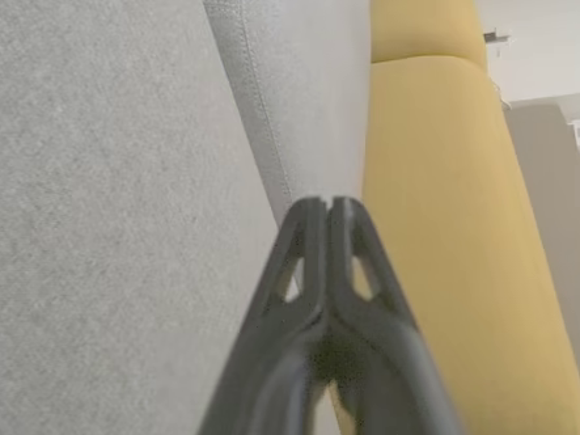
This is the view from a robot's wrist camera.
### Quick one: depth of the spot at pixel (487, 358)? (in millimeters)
About 915 millimeters.

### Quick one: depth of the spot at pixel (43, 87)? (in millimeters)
About 218 millimeters.

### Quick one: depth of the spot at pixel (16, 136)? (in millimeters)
About 202 millimeters.

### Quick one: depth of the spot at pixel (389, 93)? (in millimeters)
About 1582 millimeters.

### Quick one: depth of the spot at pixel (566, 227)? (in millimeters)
About 1520 millimeters.

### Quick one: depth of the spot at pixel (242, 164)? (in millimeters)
About 437 millimeters.

